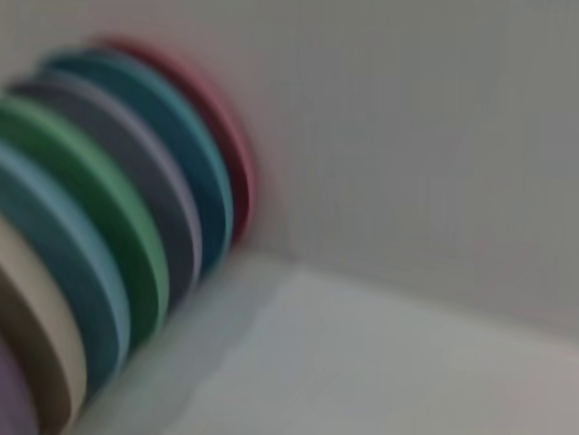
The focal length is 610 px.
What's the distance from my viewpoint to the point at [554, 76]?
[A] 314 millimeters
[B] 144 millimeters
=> [A]
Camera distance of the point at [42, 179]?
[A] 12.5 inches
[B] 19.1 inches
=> [A]
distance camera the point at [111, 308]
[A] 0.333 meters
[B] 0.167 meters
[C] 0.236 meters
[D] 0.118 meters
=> [A]
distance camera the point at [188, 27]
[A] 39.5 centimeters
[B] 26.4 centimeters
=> [A]
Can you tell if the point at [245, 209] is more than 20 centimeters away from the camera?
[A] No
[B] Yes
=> [B]
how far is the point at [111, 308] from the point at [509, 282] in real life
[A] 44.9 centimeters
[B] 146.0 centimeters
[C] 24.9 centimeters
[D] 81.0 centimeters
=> [C]
